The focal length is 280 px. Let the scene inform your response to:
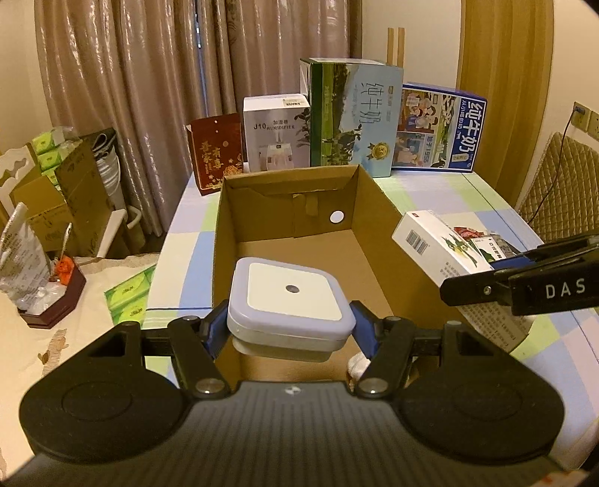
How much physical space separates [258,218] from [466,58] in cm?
73.5

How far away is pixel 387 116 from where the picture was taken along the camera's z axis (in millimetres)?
546

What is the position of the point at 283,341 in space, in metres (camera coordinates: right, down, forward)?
(-0.004, 0.047, 0.118)

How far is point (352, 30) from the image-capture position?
3.764 feet

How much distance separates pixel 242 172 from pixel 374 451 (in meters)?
0.613

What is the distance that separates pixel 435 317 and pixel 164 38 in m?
1.547

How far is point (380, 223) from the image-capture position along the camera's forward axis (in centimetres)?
37.4

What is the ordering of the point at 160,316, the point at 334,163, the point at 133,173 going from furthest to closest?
1. the point at 133,173
2. the point at 334,163
3. the point at 160,316

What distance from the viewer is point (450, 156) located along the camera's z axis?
65.0 cm

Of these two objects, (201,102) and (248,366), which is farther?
(201,102)

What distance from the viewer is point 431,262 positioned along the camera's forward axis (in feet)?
0.582

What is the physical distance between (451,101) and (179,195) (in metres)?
1.512

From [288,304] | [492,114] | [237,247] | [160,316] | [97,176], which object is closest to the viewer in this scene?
[288,304]

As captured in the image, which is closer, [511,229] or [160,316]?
[160,316]

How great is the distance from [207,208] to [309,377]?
401 mm

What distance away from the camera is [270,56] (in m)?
1.196

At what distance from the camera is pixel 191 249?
46.9 centimetres

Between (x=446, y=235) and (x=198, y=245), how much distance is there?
1.327 feet

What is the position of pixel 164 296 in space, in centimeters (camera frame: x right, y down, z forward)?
(-19.5, 9.1, 38.9)

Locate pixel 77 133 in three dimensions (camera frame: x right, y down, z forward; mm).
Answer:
(-1320, -639, 1250)

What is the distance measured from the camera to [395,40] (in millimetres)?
837

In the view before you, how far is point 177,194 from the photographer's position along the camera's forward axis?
1596mm

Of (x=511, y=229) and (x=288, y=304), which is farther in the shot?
(x=511, y=229)
